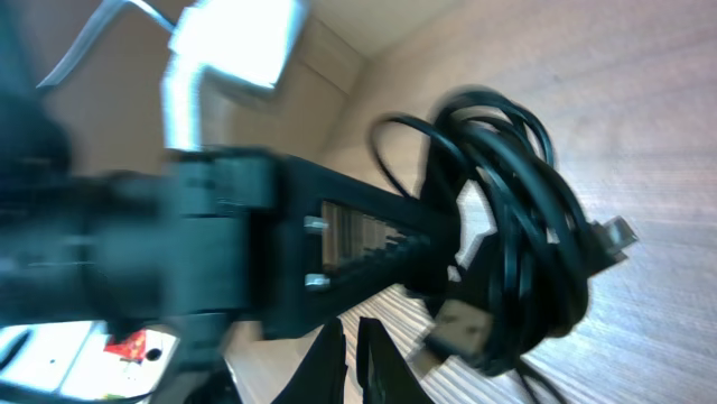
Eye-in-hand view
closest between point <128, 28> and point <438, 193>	Point <438, 193>.
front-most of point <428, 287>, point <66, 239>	Point <66, 239>.
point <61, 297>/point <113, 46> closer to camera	Point <61, 297>.
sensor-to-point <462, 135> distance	134 millimetres.
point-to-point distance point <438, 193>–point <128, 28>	803 millimetres.
